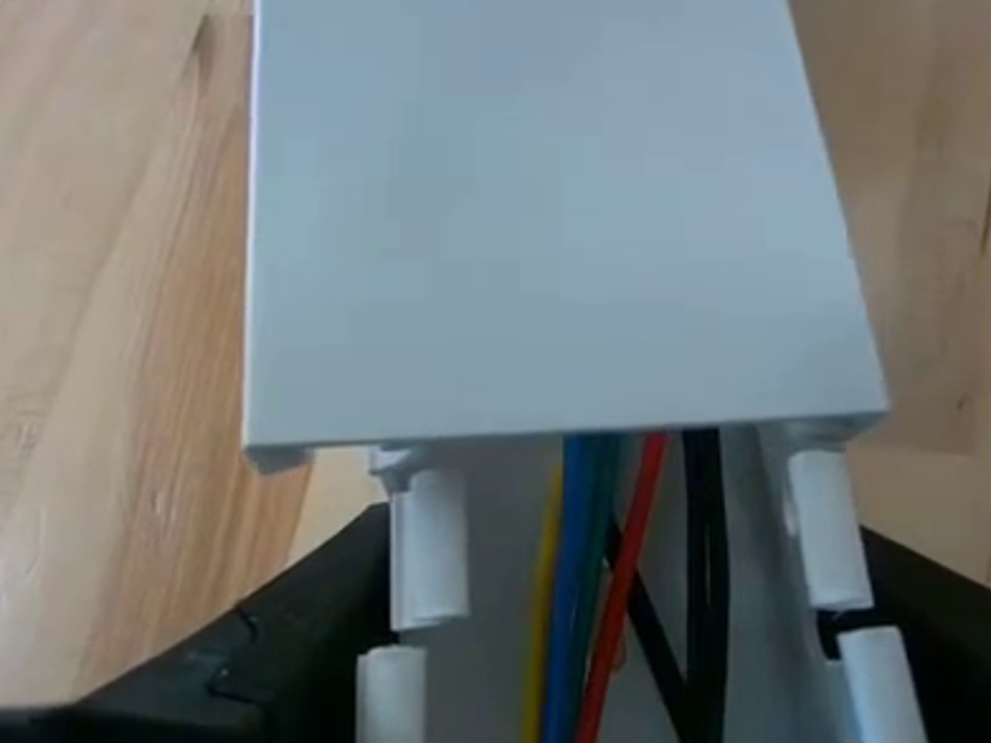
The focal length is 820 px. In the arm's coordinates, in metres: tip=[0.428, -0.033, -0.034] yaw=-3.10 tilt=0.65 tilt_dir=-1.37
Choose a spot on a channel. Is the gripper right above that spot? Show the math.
Channel: at (427, 556)
Where the gripper would land: (605, 541)
Error right in the image ≈ -0.015 m
Error up in the image ≈ -0.005 m
Image right, in the arm's axes = (cos(yaw), sin(yaw)) = (cos(-3.10), sin(-3.10)) = (-0.999, -0.042)
Image up, in the arm's axes = (-sin(yaw), cos(yaw)) = (0.042, -0.999)
Move = error right · image right + error up · image up = -0.015 · (-0.999, -0.042) + (-0.005) · (0.042, -0.999) = (0.015, 0.006) m
Goal = tip + move = (0.428, -0.033) + (0.015, 0.006) = (0.443, -0.027) m
Length of the move = √(0.015² + 0.006²) = 0.016 m
Lined up (within 0.02 m)? 0.016 < 0.02, so yes
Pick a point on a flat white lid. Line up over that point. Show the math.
Flat white lid: at (523, 188)
Where the gripper would land: (605, 541)
Error right in the image ≈ -0.006 m
Error up in the image ≈ 0.030 m
Image right, in the arm's axes = (cos(yaw), sin(yaw)) = (cos(-3.10), sin(-3.10)) = (-0.999, -0.042)
Image up, in the arm's axes = (-sin(yaw), cos(yaw)) = (0.042, -0.999)
Move = error right · image right + error up · image up = -0.006 · (-0.999, -0.042) + 0.030 · (0.042, -0.999) = (0.007, -0.030) m
Goal = tip + move = (0.428, -0.033) + (0.007, -0.030) = (0.435, -0.063) m
Length of the move = √(0.007² + (-0.030)²) = 0.031 m
Lined up to begin with (within 0.02 m)? 0.031 ≥ 0.02, so no
